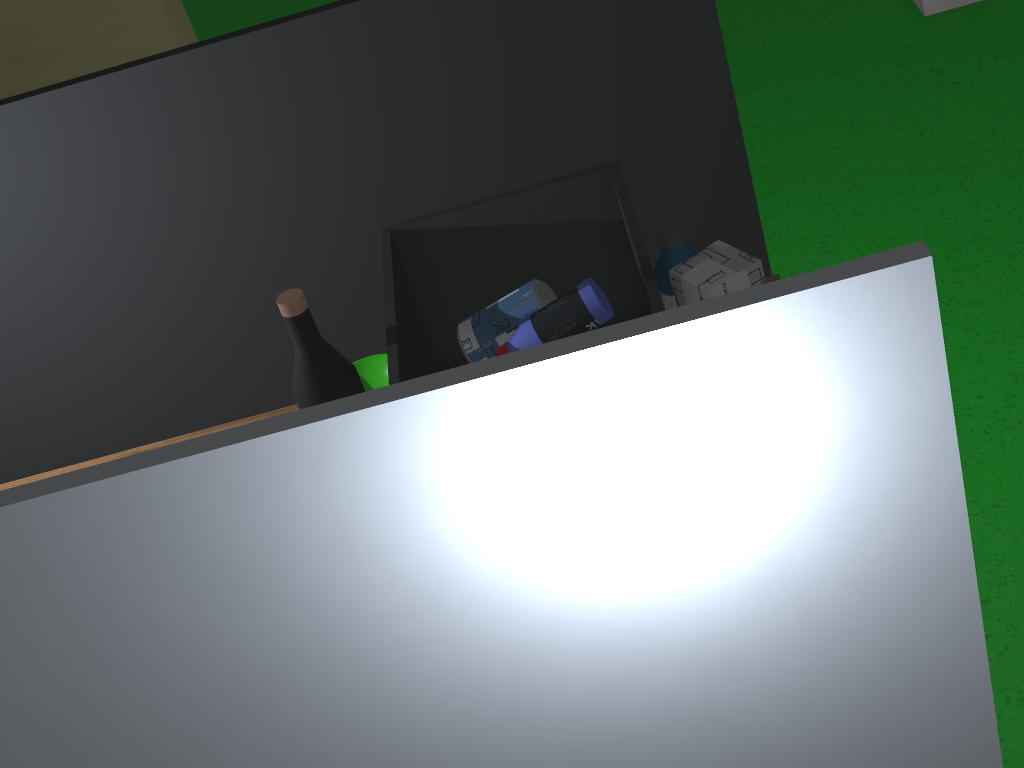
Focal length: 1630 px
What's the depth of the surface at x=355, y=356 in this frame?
It's roughly 2.33 m from the lens.

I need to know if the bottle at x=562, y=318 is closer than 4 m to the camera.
yes

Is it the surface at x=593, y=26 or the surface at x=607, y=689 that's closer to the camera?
Should be the surface at x=607, y=689.

